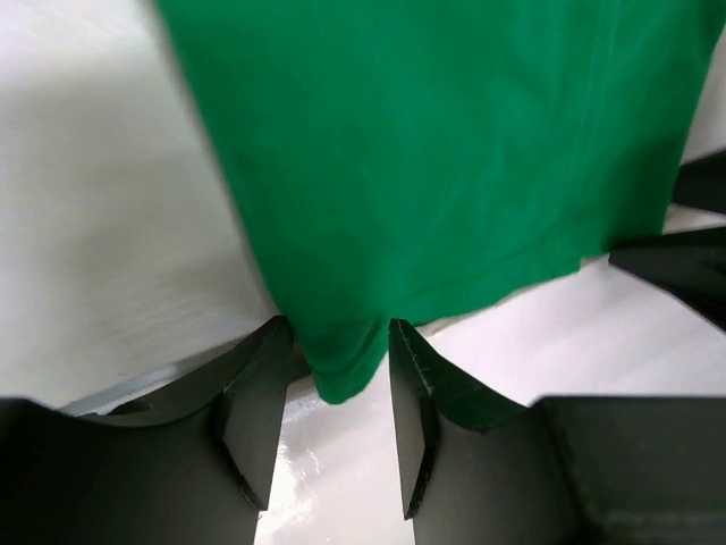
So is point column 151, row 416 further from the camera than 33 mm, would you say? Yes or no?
yes

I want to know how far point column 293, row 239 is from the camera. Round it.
14 cm

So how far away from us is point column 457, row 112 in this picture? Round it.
14 cm

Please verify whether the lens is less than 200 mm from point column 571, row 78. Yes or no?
yes

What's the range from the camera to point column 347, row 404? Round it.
19 cm

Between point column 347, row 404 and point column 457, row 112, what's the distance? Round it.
12 cm

